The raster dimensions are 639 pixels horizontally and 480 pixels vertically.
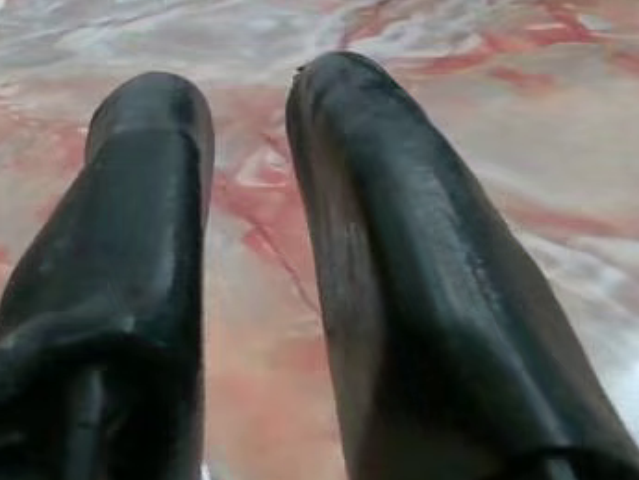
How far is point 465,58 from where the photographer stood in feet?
1.538

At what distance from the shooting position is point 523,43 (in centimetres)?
48.0

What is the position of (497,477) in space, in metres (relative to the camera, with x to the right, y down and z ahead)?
(0.016, 0.021, 0.073)

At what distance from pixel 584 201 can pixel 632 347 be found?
0.088m

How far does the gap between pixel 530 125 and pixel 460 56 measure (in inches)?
3.82

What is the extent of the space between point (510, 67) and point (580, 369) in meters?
0.403

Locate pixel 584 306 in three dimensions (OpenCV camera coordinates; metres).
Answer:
(0.092, 0.022, 0.283)

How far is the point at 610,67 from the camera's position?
0.443m

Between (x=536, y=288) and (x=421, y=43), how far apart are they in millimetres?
439

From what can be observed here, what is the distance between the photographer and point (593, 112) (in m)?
0.401

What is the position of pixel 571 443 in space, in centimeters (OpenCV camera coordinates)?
(2.1, 1.7, 7.0)

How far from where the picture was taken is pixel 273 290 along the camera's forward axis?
0.978 ft

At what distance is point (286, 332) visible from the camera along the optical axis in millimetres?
279

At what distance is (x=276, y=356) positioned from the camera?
0.269 meters

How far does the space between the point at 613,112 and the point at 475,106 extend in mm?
68

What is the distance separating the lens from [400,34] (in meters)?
0.510

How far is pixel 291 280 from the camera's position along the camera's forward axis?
303 millimetres
